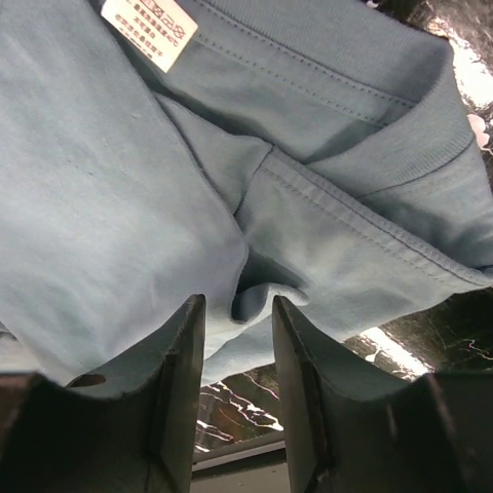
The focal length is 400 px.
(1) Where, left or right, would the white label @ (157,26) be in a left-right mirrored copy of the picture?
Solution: Right
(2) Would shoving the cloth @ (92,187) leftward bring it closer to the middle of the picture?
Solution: No
